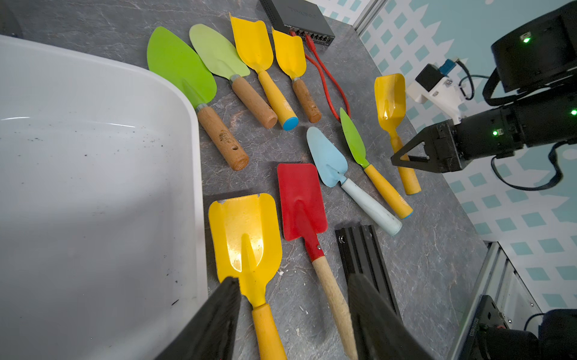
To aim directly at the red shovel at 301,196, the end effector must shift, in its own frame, down.
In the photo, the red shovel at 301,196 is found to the right of the gripper.
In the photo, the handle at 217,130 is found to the left of the gripper.
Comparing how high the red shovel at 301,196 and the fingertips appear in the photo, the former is higher.
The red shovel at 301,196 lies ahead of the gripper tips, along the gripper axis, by 16.2cm.
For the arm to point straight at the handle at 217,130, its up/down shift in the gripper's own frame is 2.8cm up.
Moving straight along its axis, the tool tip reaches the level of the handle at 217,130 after 15.7cm.
